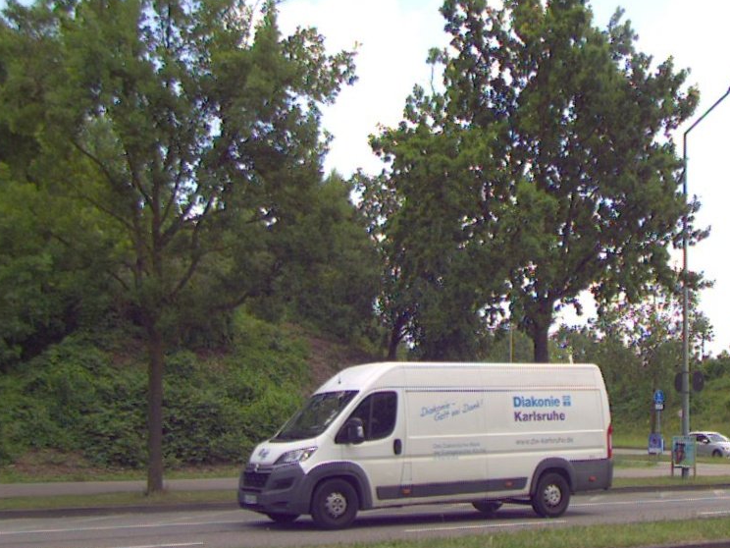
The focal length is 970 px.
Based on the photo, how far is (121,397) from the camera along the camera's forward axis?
27454mm

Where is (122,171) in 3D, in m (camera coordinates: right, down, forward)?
(-4.61, -1.83, 18.99)

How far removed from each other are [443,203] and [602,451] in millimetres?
9744

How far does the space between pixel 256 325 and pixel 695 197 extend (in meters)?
17.4

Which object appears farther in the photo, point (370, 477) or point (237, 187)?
point (237, 187)

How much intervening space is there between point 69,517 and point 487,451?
6494mm

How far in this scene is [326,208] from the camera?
63.5 ft

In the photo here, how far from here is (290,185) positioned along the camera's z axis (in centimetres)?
2104

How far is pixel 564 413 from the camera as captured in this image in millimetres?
16114

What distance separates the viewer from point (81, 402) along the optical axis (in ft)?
88.3

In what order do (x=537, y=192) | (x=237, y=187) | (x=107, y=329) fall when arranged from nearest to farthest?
(x=237, y=187) < (x=537, y=192) < (x=107, y=329)

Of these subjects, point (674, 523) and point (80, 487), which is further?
point (80, 487)

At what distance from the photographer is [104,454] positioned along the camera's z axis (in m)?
24.9

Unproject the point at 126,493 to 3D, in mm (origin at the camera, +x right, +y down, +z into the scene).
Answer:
(-4437, 3910, 17775)

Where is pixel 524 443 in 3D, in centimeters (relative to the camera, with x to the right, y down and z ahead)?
(263, 267, 1563)

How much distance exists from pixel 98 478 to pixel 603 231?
13.2 metres

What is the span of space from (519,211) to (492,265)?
606 cm

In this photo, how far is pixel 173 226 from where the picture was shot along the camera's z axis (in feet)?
72.6

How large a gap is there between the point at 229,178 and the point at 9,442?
1059 cm

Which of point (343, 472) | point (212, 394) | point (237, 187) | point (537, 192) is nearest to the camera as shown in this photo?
point (343, 472)

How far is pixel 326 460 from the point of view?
46.2 ft

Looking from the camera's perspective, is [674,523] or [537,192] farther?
[537,192]

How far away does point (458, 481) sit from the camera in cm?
1492
